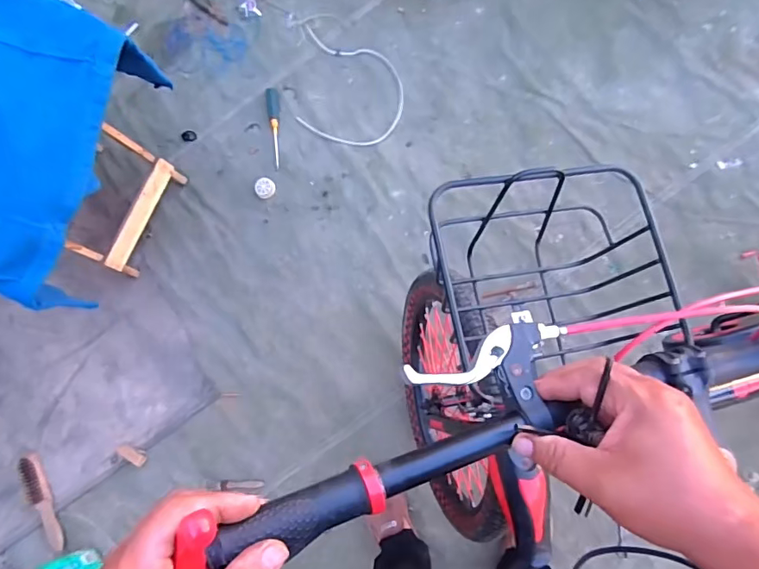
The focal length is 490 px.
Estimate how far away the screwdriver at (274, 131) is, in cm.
127.1
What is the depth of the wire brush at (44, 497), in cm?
124.6
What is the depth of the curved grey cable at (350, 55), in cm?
127.1
